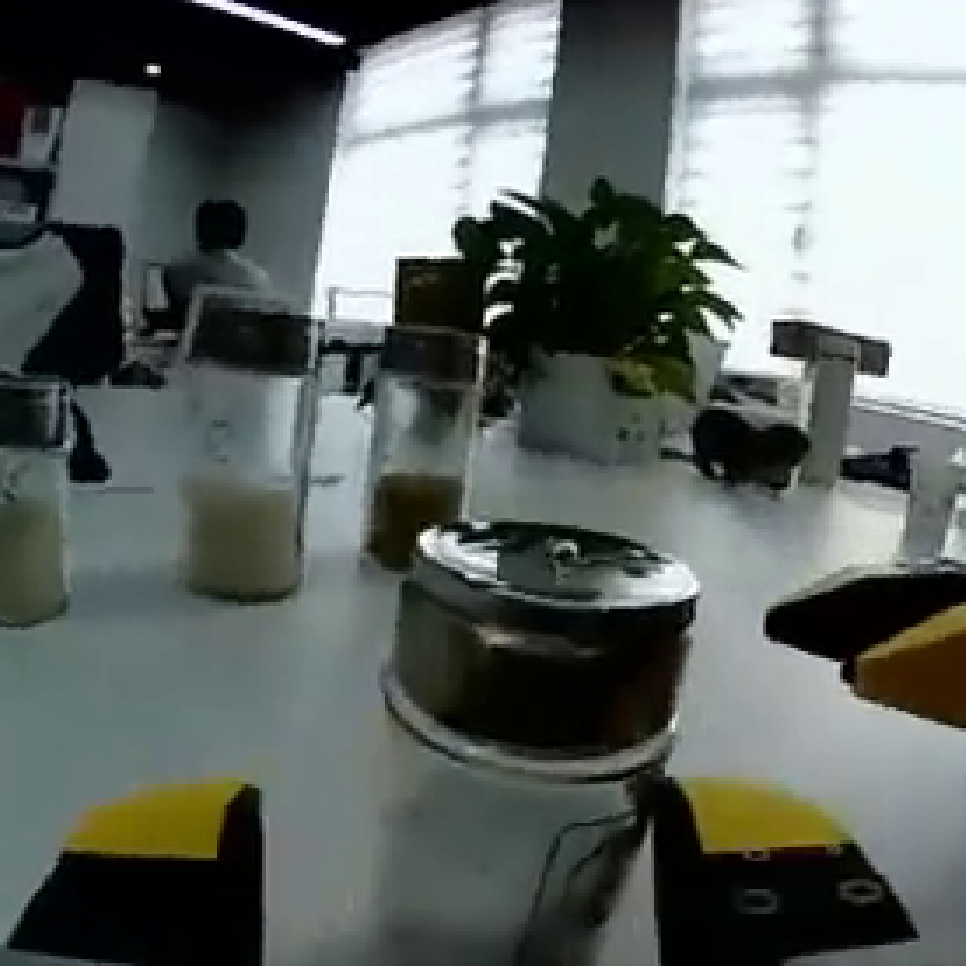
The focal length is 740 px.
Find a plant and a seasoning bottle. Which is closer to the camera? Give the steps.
Plant: at (607, 278), depth ≈ 93.0 cm
Seasoning bottle: at (428, 365), depth ≈ 36.0 cm
Comparison: 36.0 < 93.0
Answer: seasoning bottle
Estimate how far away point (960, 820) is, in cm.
17.9
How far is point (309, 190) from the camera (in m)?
4.34
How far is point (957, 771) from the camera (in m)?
0.21
